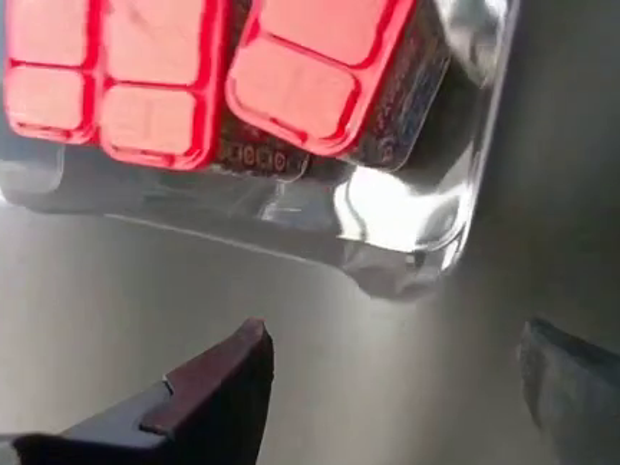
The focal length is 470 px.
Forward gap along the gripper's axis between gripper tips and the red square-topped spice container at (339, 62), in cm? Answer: Close to 4.4 centimeters.
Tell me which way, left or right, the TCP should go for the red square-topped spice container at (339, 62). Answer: Left, judging by the image.
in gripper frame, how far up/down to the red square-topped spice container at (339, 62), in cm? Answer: It's 6.4 centimeters up.
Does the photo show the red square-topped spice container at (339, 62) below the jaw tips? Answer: No.
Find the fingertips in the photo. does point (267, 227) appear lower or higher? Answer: Point (267, 227) is higher in the photo.
